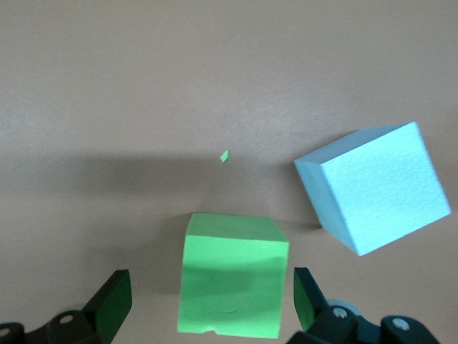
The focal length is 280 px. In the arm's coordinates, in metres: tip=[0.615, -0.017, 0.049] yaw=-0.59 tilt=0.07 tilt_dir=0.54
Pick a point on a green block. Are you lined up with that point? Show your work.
Green block: pixel (233, 283)
Where the gripper would land: (212, 274)
Gap right in the image ≈ 0.012 m
Gap up in the image ≈ -0.004 m
Image right, in the arm's axes = (cos(yaw), sin(yaw)) = (cos(-0.59), sin(-0.59)) = (0.831, -0.556)
Image up, in the arm's axes = (-sin(yaw), cos(yaw)) = (0.556, 0.831)
Move = gap right * image right + gap up * image up = 0.012 * (0.831, -0.556) + (-0.004) * (0.556, 0.831) = (0.008, -0.010) m
Goal = tip + move = (0.615, -0.017) + (0.008, -0.010) = (0.623, -0.027) m
Length of the move = sqrt(0.008^2 + (-0.010)^2) = 0.013 m
Lined up (within 0.02 m)? 0.013 < 0.02, so yes
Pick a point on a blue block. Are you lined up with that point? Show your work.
Blue block: pixel (373, 187)
Where the gripper would land: (212, 274)
Gap right in the image ≈ 0.094 m
Gap up in the image ≈ 0.051 m
Image right, in the arm's axes = (cos(yaw), sin(yaw)) = (cos(-0.59), sin(-0.59)) = (0.831, -0.556)
Image up, in the arm's axes = (-sin(yaw), cos(yaw)) = (0.556, 0.831)
Move = gap right * image right + gap up * image up = 0.094 * (0.831, -0.556) + 0.051 * (0.556, 0.831) = (0.106, -0.010) m
Goal = tip + move = (0.615, -0.017) + (0.106, -0.010) = (0.721, -0.027) m
Length of the move = sqrt(0.106^2 + (-0.010)^2) = 0.106 m
Lined up (within 0.02 m)? 0.106 >= 0.02, so no
